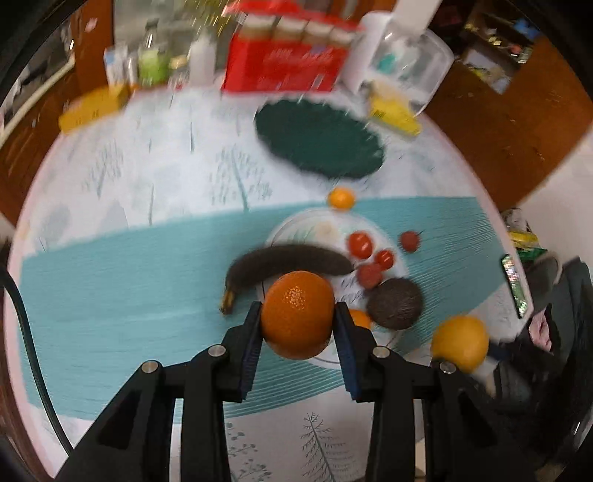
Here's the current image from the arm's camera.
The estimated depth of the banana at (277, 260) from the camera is 22.7 centimetres.
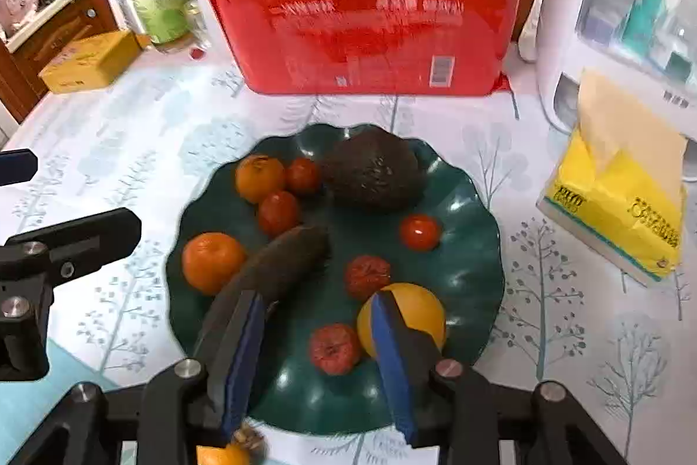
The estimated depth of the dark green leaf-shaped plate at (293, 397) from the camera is 19.9 centimetres.
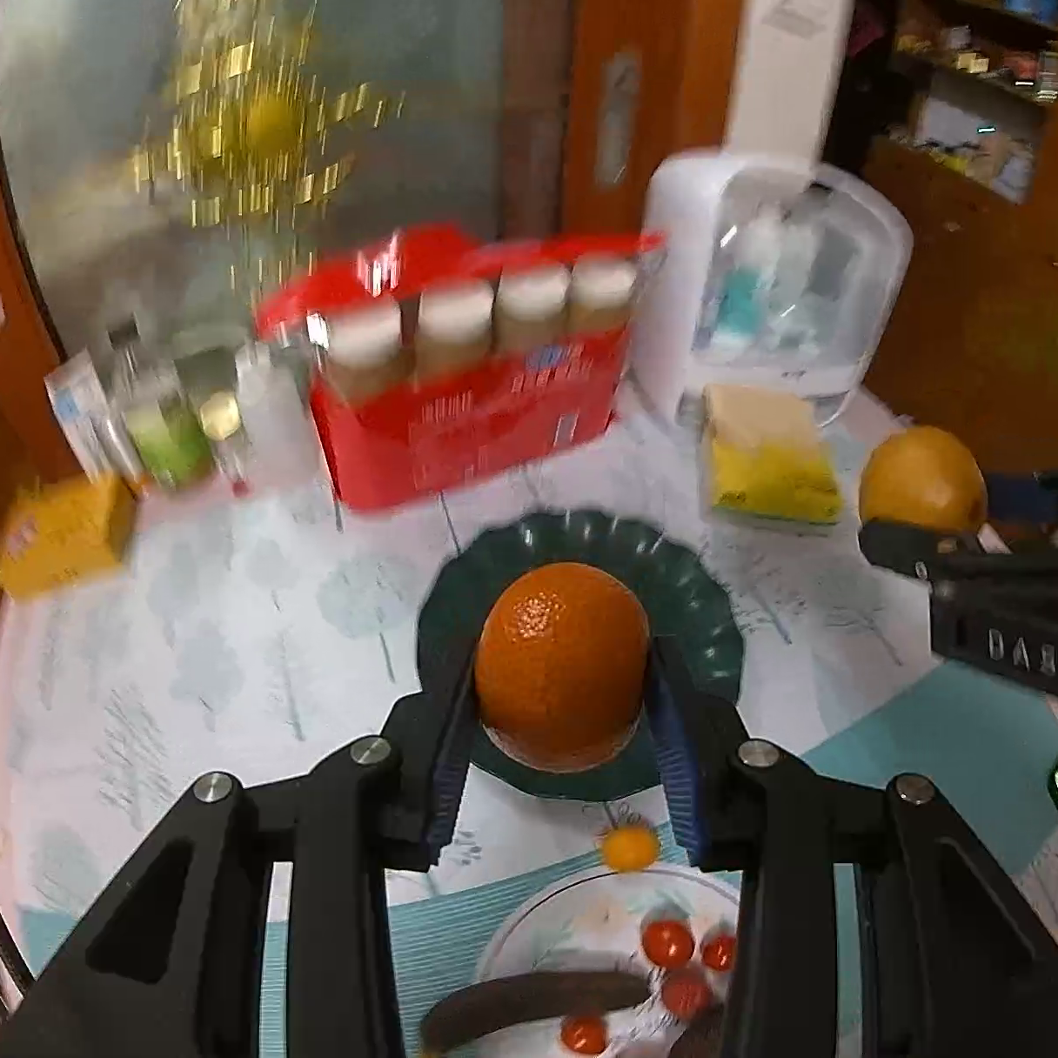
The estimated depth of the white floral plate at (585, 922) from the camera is 26.6 centimetres.
